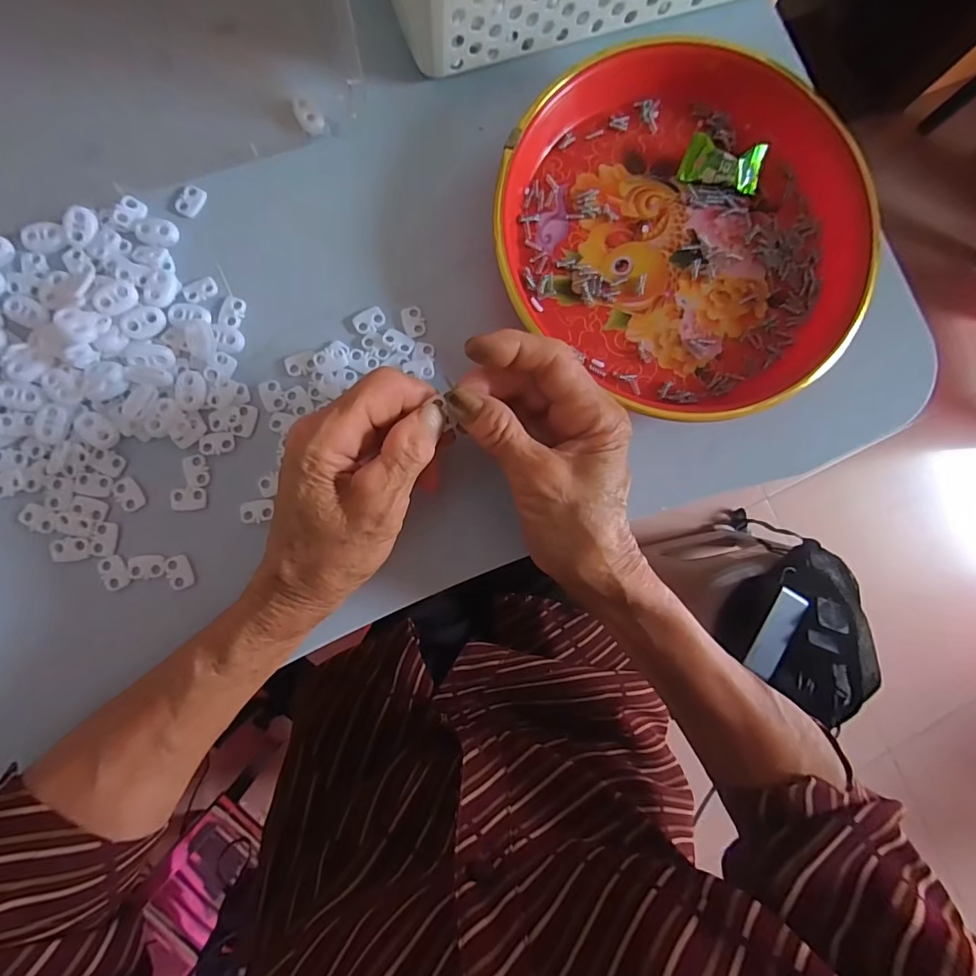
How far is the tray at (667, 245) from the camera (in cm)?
28.2
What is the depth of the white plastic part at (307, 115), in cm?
28.2
